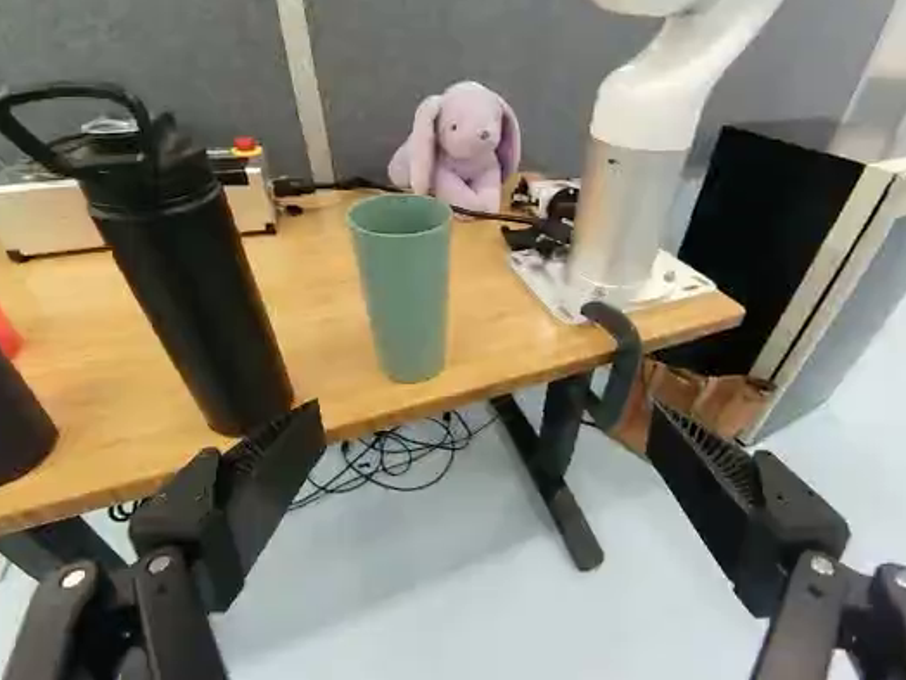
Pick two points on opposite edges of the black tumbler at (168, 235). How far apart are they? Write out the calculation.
True size ≈ 7.6 cm
Edges: (121, 269), (224, 196)
Size in the image = √((224 - 121)² + (269 - 196)²) = 126 px
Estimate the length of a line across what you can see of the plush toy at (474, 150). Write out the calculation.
True size ≈ 19.7 cm
Edges: (414, 124), (515, 169)
Size in the image = √((515 - 414)² + (169 - 124)²) = 111 px
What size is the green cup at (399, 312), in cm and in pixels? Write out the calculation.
True size ≈ 18.0 cm
Edges: (399, 194), (399, 381)
Size in the image = 381 - 194 = 187 px
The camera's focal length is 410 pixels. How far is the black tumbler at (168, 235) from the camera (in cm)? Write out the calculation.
Depth = focal length × true size / size in the image = 410 × 7.6 / 126 = 24.7 cm
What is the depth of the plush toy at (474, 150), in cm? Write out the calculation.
Depth = focal length × true size / size in the image = 410 × 19.7 / 111 = 72.8 cm
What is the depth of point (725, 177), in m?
1.068
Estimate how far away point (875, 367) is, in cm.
155.2
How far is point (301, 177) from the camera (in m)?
0.829
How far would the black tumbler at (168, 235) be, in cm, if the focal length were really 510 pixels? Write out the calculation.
Depth = focal length × true size / size in the image = 510 × 7.6 / 126 = 30.8 cm
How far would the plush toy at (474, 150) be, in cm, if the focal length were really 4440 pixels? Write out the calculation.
Depth = focal length × true size / size in the image = 4440 × 19.7 / 111 = 788.0 cm
